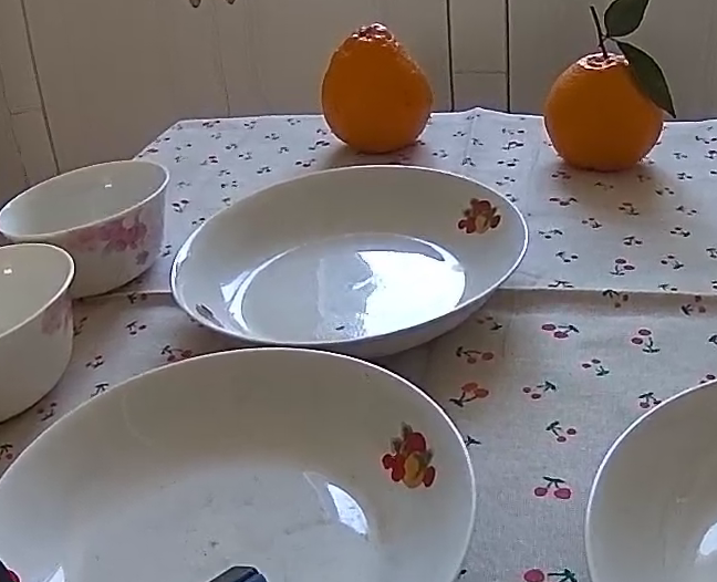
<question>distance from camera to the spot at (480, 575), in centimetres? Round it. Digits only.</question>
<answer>26</answer>
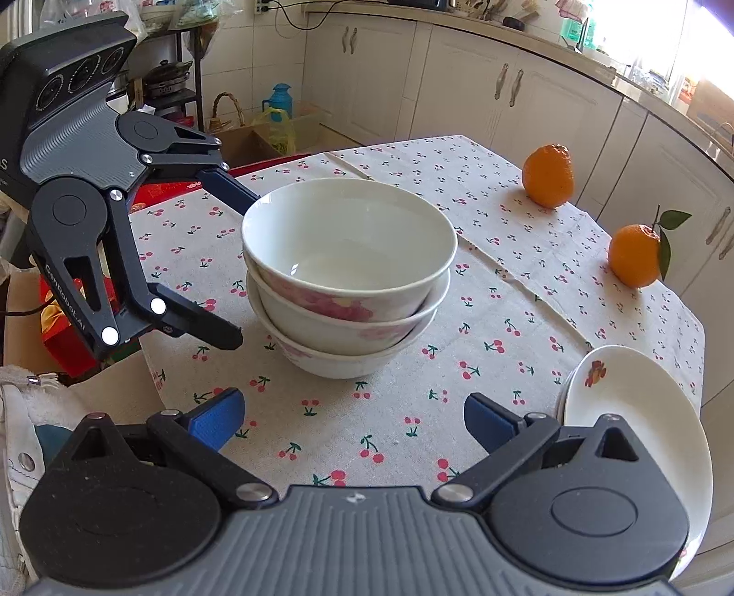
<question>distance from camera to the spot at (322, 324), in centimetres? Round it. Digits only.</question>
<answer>14</answer>
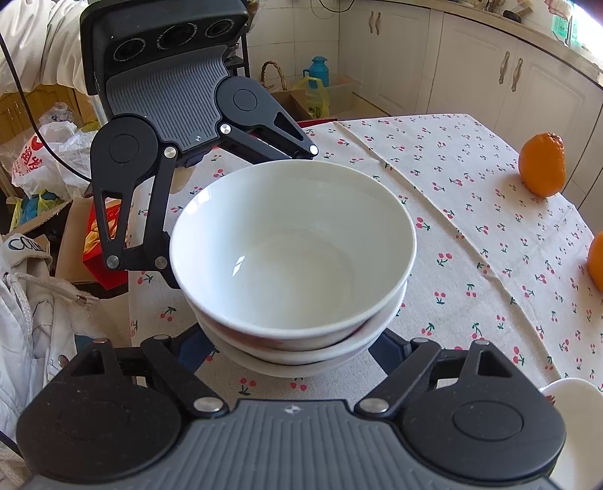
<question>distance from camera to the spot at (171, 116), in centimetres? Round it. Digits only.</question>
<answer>14</answer>
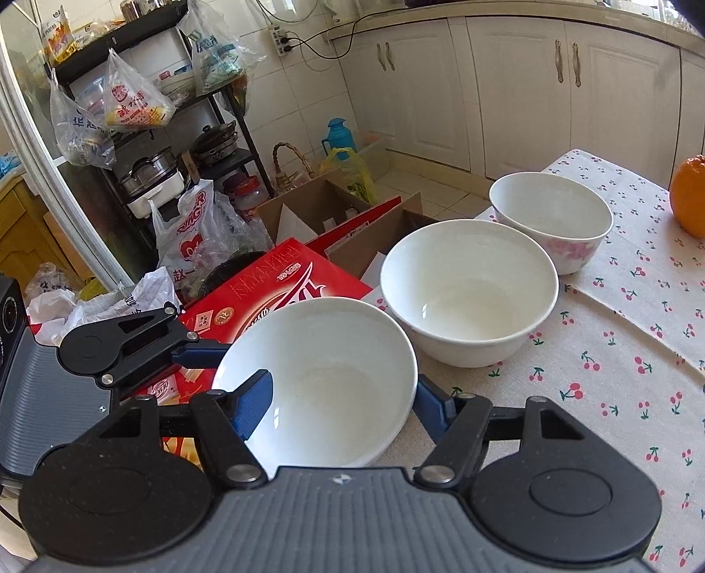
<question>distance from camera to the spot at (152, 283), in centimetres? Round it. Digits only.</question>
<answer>63</answer>
